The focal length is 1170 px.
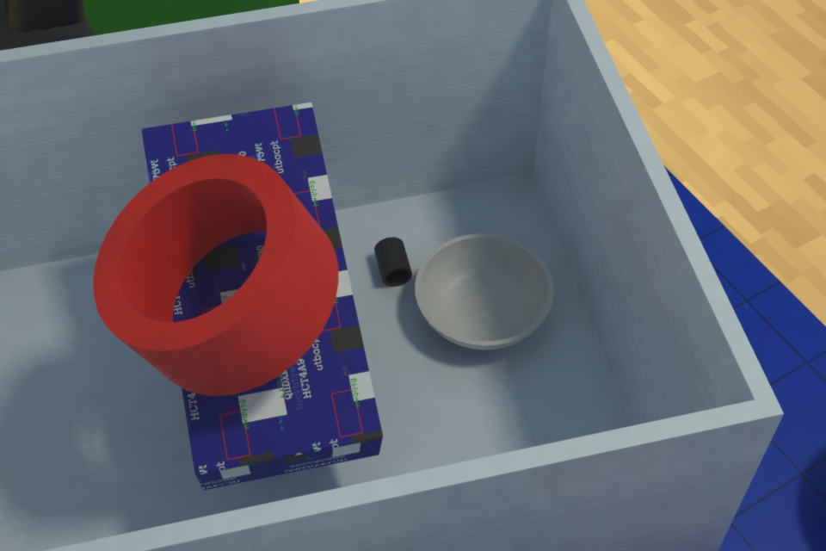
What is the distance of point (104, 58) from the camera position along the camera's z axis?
62.6 centimetres

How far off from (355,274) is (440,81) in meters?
0.132

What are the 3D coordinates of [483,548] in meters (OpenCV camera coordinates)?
(0.032, 0.122, 0.521)

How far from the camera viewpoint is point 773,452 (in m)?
0.660

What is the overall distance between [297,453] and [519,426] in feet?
0.506

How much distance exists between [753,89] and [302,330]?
1.522 meters

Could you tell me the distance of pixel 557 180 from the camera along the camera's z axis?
2.384ft

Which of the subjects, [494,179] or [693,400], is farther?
[494,179]

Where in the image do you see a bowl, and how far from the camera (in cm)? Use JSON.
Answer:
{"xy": [483, 291], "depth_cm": 72.1}

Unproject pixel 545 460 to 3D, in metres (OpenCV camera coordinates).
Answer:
(0.053, 0.074, 0.469)

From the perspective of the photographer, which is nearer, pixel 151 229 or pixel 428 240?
pixel 151 229

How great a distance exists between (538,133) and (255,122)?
204mm

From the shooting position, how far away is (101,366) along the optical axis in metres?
0.696

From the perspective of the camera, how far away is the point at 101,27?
1.210 m

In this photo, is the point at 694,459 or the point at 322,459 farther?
the point at 322,459

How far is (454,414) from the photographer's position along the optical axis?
0.674 metres

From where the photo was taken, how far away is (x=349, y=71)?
0.673m

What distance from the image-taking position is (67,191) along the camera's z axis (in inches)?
27.48
